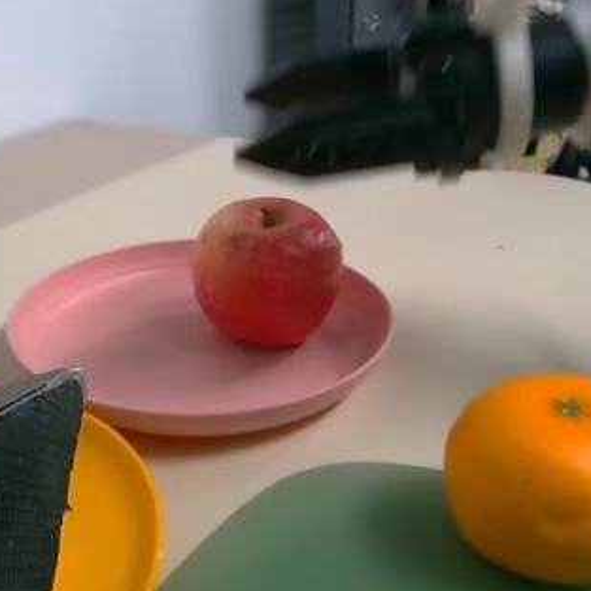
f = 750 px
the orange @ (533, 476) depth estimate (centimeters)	22.6
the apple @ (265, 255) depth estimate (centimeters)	35.3
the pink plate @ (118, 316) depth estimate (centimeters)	40.5
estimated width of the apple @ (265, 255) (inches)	2.9
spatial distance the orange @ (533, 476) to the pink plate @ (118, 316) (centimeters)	24.8
